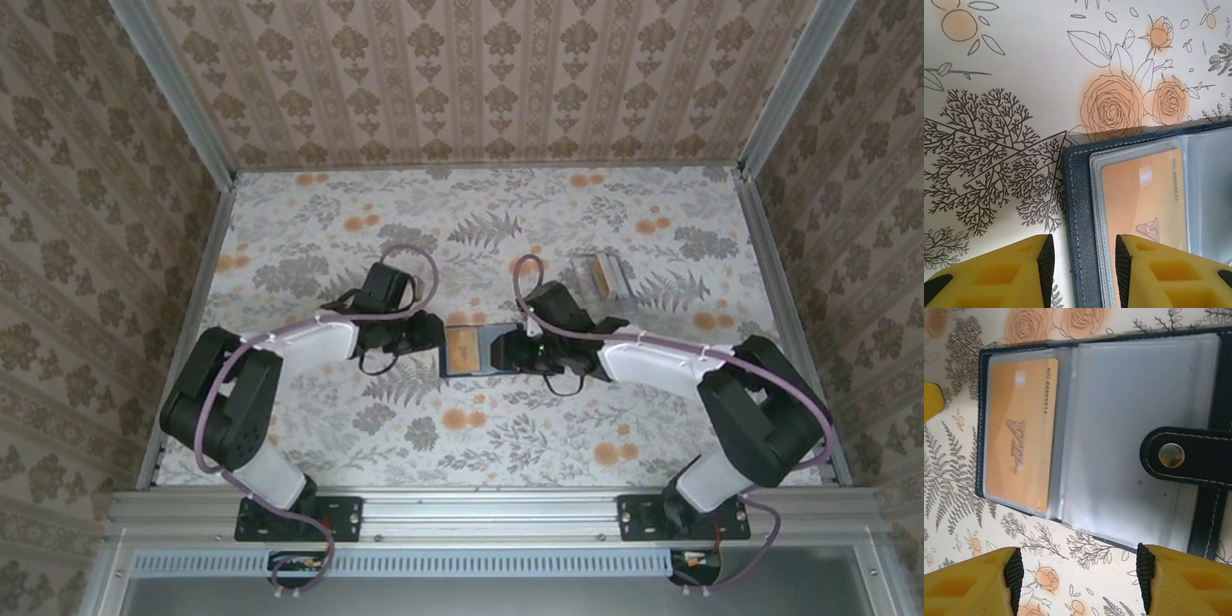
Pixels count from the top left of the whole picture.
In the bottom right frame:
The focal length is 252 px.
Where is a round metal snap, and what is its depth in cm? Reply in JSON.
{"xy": [1171, 456], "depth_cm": 10.0}
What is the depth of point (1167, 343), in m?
0.113
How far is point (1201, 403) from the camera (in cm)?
10.8
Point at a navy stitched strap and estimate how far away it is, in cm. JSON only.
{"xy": [1216, 459], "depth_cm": 9.5}
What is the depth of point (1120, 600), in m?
0.136
